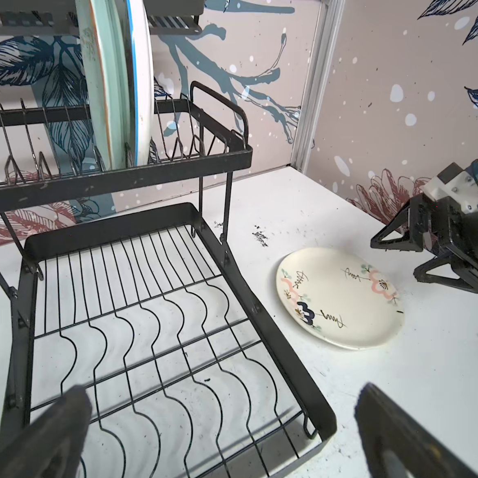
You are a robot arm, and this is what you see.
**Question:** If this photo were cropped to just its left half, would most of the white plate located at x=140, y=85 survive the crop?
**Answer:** yes

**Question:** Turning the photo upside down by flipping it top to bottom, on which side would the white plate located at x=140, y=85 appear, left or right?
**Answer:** left

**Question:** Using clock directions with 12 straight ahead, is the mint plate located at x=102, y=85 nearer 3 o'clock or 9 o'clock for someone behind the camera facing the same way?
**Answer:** 9 o'clock

